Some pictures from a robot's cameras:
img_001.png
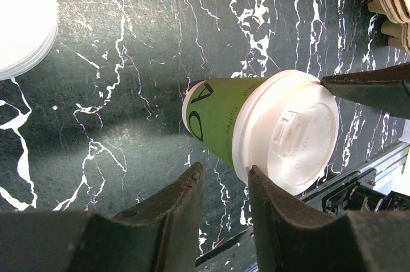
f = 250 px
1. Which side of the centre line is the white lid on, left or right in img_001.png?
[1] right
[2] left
[2] left
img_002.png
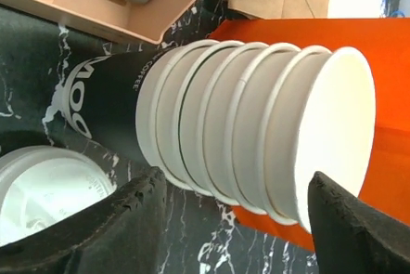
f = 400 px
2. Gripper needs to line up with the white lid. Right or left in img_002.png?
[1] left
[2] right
[1] left
